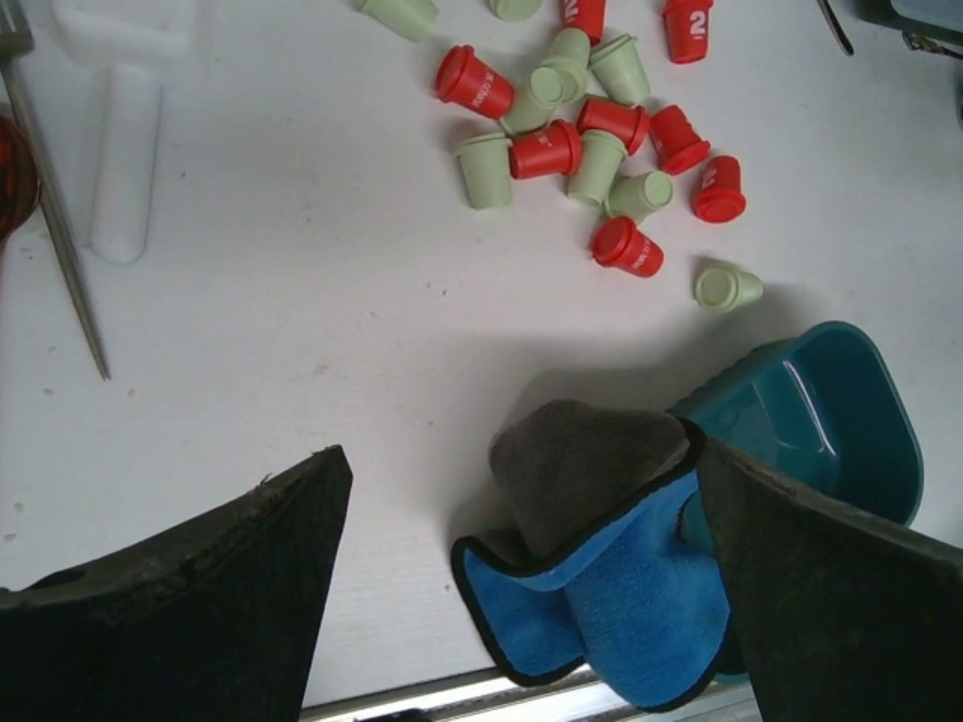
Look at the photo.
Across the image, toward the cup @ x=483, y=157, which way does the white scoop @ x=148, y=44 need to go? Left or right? Right.
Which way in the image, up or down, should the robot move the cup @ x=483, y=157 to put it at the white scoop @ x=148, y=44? Up.
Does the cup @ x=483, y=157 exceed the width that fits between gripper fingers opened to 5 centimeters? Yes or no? No.
